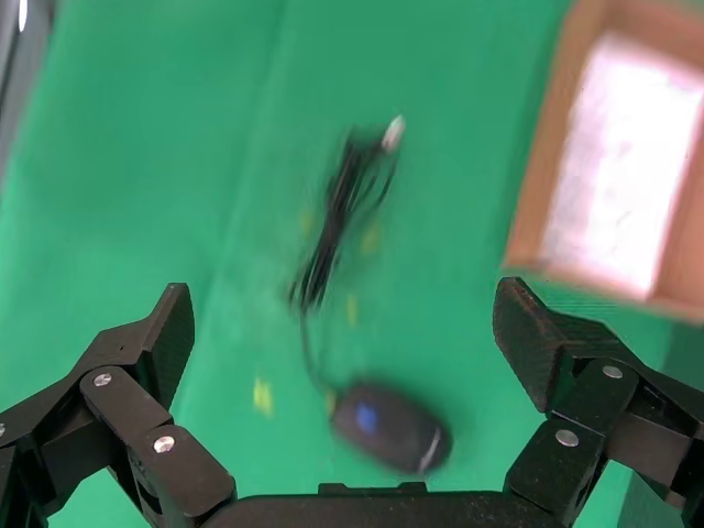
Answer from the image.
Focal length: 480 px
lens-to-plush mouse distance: can't see any plush mouse
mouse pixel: (388, 425)
